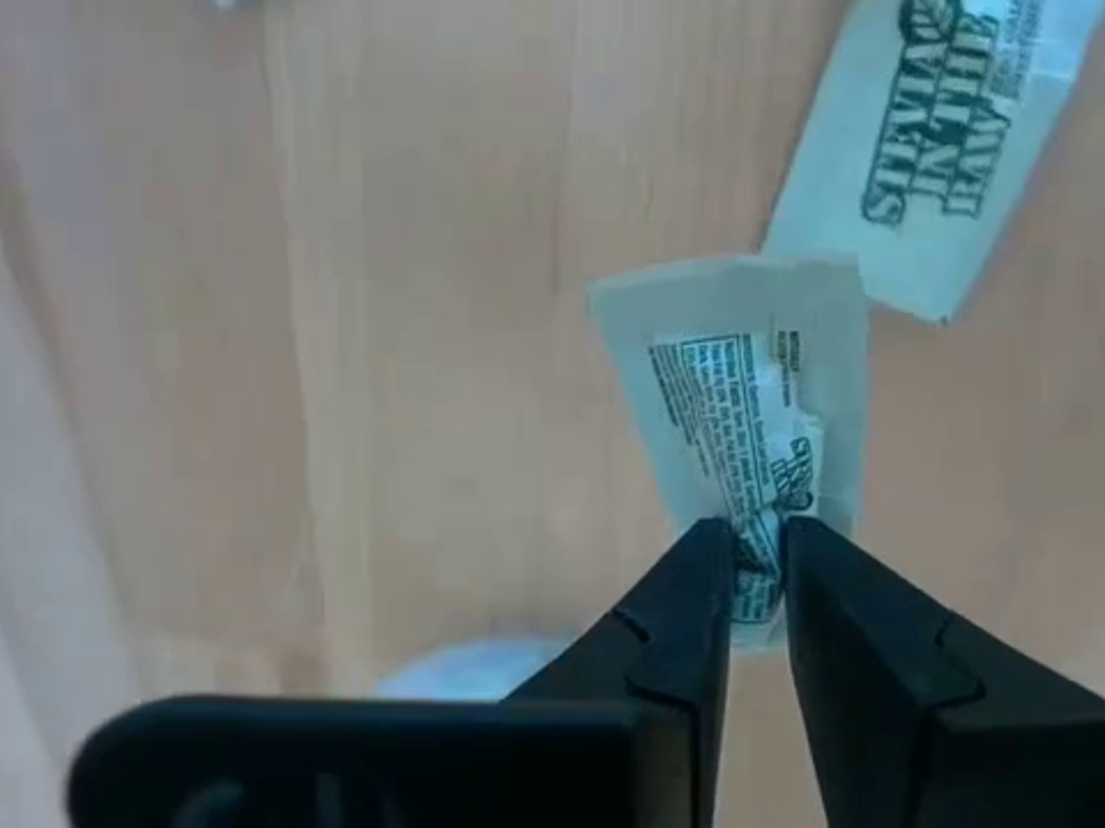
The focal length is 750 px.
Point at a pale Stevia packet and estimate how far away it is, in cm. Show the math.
Pixel: (740, 403)
Opposite edges: (657, 473), (866, 395)
Size in the image = sqrt((866 - 657)**2 + (473 - 395)**2) = 223 px
Actual size ~ 2.9 cm
Depth = focal length * actual size / size in the image = 750 * 2.9 / 223 = 9.8 cm
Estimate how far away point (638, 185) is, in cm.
12.0
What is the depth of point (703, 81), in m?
0.112
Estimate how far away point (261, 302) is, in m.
0.132
